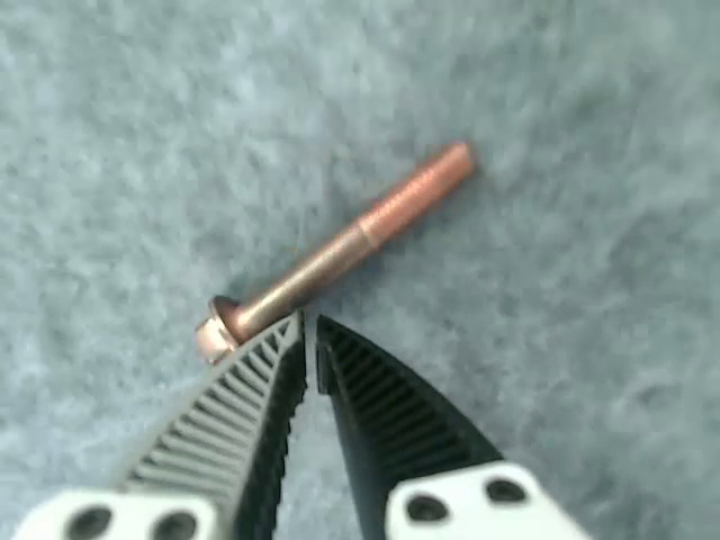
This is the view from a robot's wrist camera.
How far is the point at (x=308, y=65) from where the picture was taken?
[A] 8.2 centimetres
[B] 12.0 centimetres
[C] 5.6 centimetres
B
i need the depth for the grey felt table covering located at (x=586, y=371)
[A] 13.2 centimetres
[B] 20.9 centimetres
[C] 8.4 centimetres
A
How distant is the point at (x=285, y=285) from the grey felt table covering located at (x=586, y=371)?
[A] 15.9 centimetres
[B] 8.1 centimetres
B
